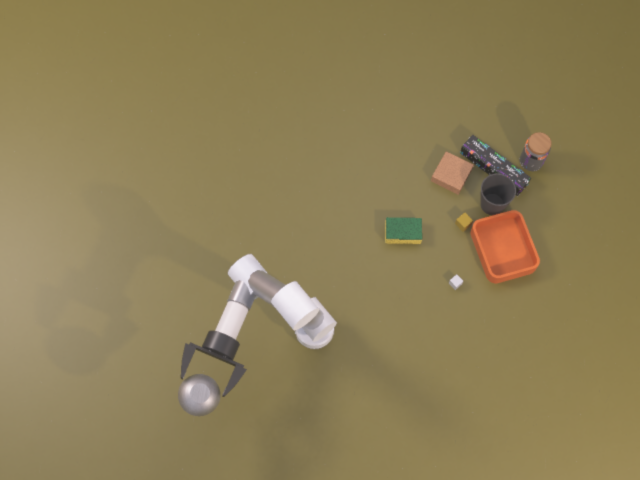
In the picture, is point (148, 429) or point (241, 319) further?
point (148, 429)

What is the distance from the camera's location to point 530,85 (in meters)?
2.679

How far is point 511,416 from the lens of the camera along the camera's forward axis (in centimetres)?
236.0

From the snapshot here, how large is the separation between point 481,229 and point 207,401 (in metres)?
0.835

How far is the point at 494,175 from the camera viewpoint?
2486 millimetres

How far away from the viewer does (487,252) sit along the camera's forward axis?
2.504 m

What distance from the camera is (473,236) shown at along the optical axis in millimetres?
2501

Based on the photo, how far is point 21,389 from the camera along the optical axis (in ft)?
7.783

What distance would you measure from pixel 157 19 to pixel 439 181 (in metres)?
0.888

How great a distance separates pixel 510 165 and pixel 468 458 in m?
0.738

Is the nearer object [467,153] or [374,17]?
[467,153]

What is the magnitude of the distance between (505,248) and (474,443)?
491 mm

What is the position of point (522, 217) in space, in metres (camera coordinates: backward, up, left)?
(-2.498, 0.055, -0.499)

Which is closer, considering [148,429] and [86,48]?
[148,429]

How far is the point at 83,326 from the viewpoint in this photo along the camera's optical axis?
7.969 ft

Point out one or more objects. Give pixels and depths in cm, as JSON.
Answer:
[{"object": "tray", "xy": [504, 246], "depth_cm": 251.0}, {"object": "sponge", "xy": [403, 230], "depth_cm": 249.1}]

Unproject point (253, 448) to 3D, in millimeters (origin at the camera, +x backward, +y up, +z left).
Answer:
(-2328, -479, 153)

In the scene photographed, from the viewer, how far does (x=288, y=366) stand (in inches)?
94.41
